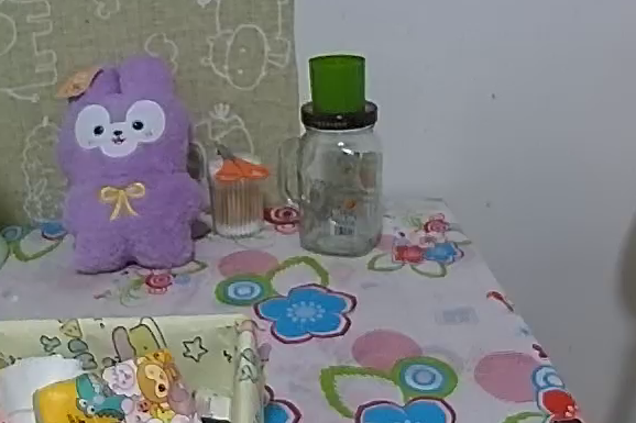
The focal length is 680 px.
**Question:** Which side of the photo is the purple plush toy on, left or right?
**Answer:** left

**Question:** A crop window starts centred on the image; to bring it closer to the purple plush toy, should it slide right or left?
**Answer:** left

